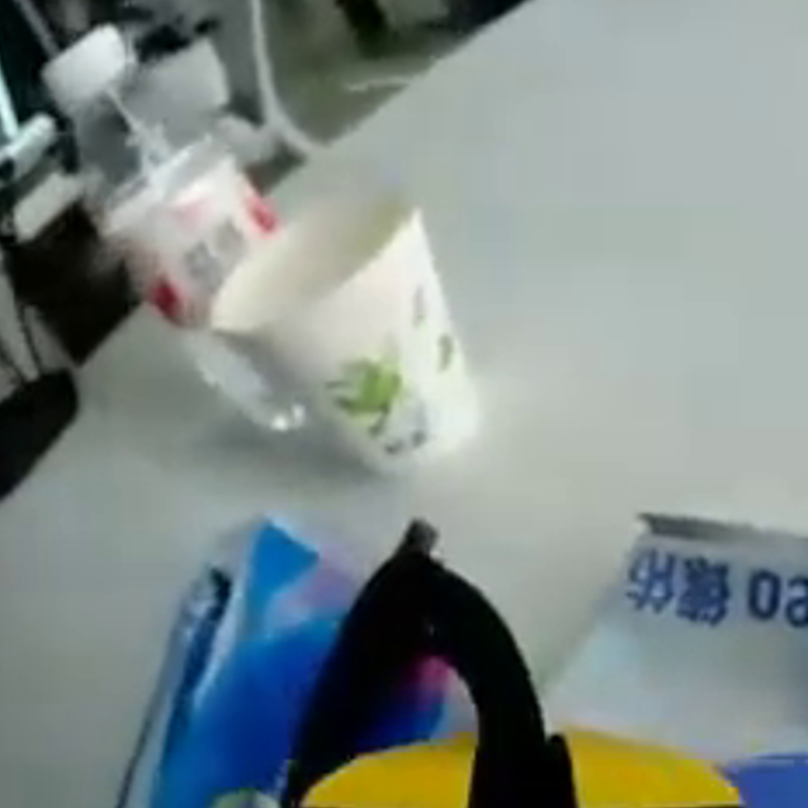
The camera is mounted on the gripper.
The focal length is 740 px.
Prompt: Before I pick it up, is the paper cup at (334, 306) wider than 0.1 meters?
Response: No.

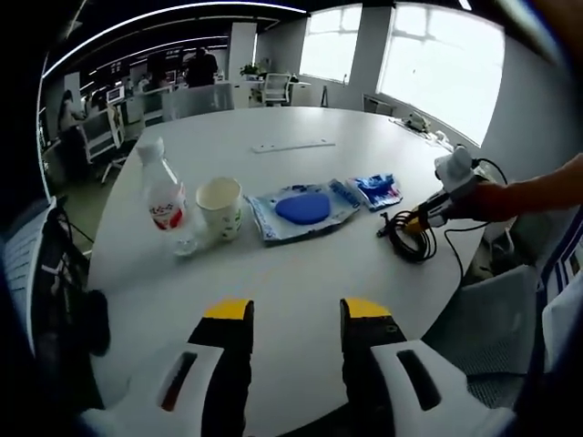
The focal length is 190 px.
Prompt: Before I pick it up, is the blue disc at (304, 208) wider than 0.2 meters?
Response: No.

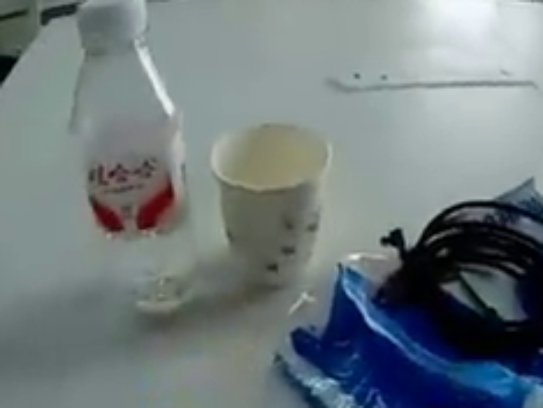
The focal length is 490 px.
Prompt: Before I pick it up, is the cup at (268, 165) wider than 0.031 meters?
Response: Yes.

